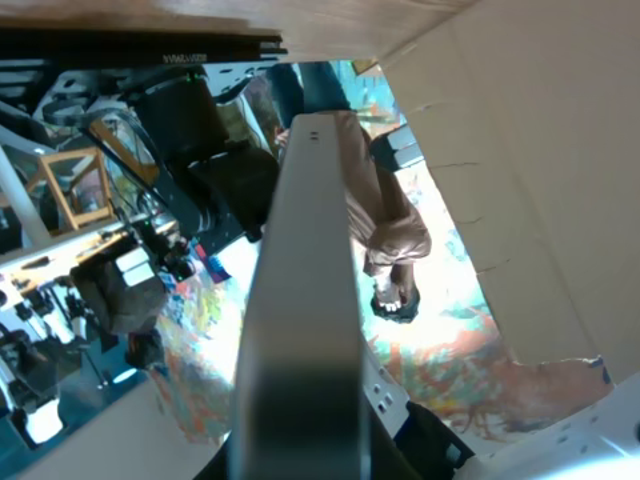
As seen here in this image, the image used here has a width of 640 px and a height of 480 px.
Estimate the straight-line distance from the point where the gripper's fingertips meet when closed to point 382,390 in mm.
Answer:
273

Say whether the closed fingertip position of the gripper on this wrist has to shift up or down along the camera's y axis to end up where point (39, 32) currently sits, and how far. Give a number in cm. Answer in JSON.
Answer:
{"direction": "up", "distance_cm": 15.4}

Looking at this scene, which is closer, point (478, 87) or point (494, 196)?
point (478, 87)

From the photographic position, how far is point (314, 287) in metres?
0.061

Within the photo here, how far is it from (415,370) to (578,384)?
0.921 metres

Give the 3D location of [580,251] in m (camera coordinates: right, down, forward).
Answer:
(0.437, 0.019, 0.722)

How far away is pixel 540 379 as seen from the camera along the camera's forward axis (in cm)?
242.2

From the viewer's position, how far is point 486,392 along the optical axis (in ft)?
8.626

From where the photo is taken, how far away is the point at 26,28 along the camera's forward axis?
0.789 ft

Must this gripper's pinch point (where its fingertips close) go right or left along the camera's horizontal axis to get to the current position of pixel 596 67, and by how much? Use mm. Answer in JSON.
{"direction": "right", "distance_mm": 402}

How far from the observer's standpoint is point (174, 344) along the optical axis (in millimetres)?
3953

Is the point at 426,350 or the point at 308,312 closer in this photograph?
the point at 308,312

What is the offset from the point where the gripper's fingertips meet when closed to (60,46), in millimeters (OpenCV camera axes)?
(-154, -150, 160)

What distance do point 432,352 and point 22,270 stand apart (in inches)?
87.77

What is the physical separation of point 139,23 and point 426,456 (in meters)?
0.391

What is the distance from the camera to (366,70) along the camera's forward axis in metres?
0.800

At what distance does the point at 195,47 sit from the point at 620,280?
73.2 cm

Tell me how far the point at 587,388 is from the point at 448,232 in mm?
1113

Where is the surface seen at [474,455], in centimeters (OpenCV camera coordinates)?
(12.8, 18.0, 35.8)

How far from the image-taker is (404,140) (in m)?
1.293

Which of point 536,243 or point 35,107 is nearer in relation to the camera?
point 35,107

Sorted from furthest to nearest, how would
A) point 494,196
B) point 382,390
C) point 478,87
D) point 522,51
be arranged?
1. point 494,196
2. point 478,87
3. point 522,51
4. point 382,390

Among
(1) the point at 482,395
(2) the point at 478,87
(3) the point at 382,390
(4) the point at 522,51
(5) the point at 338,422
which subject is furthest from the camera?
(1) the point at 482,395

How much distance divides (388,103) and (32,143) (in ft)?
6.388

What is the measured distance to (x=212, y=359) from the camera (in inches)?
146.86

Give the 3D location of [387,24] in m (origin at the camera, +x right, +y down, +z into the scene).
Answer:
(0.089, -0.284, 0.568)

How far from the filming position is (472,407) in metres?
2.718
